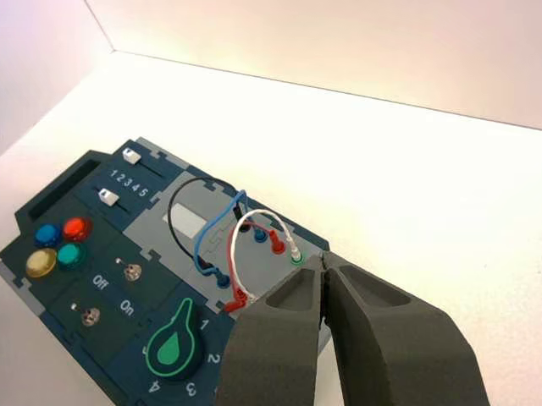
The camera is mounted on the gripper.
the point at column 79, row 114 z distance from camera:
68 centimeters
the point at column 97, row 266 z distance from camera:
38 centimeters
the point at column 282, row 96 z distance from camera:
60 centimeters
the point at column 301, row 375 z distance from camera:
7 centimeters
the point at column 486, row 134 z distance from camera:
47 centimeters
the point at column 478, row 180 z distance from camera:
43 centimeters
